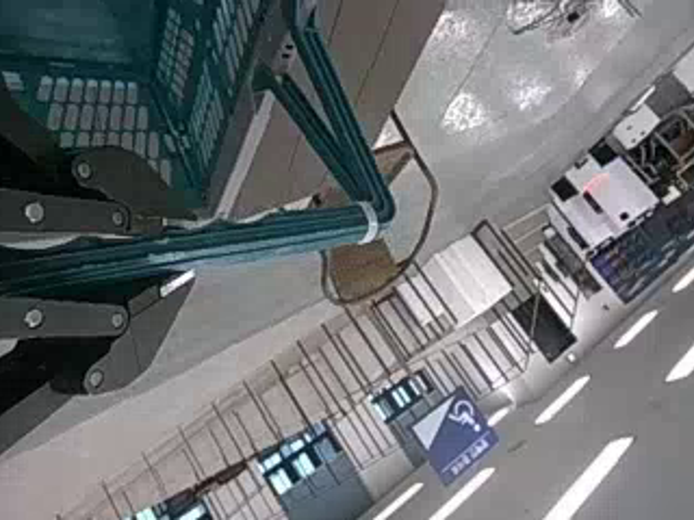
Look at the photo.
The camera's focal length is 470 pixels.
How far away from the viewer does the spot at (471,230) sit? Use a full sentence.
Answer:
The z-distance from the camera to the spot at (471,230) is 6.02 metres.
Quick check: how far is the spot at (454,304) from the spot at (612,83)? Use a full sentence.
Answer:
From the spot at (454,304) to the spot at (612,83) it is 2.78 metres.
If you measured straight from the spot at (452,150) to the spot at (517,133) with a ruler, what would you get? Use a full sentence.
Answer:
From the spot at (452,150) to the spot at (517,133) it is 0.80 metres.
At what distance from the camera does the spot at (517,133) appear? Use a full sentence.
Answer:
The spot at (517,133) has a depth from the camera of 3.82 metres.
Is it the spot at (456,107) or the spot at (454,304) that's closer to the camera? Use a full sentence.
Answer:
Between the spot at (456,107) and the spot at (454,304), the lens is nearest to the spot at (456,107).
